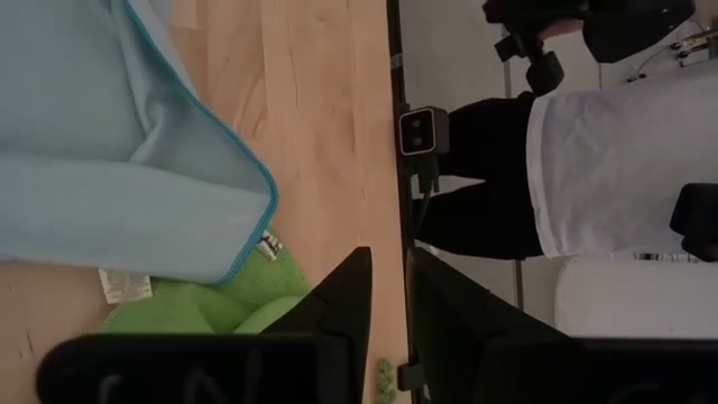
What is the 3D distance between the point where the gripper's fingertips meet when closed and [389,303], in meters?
0.29

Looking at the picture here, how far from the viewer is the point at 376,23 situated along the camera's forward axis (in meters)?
0.39

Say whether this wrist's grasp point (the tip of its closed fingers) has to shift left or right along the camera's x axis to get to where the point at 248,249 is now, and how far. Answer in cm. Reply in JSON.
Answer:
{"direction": "left", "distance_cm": 9.6}

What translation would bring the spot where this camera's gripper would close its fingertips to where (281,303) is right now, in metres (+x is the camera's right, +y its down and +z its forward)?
(-0.071, 0.055, 0.166)

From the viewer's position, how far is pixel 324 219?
0.33 metres

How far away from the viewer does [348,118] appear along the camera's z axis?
0.36 meters

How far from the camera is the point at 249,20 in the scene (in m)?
0.29

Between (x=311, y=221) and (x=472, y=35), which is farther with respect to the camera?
(x=472, y=35)

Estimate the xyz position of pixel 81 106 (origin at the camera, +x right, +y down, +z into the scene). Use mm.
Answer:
(-173, -62, 221)

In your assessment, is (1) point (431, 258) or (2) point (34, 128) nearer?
(1) point (431, 258)

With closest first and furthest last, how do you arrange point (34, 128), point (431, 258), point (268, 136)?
point (431, 258)
point (34, 128)
point (268, 136)

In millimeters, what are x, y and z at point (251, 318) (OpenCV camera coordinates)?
(-78, 80, 259)

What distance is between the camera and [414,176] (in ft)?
1.30

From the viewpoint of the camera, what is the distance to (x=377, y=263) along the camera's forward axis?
37.5 cm

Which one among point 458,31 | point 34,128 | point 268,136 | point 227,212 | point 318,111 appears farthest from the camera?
point 458,31

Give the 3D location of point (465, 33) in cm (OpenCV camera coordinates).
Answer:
(51.2, -85.6, 178.9)

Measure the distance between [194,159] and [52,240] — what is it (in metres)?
0.10

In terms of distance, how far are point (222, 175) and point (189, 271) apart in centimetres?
7.4

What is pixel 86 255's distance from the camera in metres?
0.22

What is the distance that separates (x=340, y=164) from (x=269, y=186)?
3.07 inches

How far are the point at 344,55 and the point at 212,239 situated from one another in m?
0.22

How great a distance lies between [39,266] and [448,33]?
71.60 inches

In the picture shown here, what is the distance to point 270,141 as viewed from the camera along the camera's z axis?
303 mm

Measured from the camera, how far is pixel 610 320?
84.85 inches

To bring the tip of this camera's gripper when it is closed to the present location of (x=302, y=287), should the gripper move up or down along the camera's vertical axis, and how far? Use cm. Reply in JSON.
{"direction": "down", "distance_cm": 5.0}

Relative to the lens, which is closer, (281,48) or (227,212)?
(227,212)

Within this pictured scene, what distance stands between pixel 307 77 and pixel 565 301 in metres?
2.55
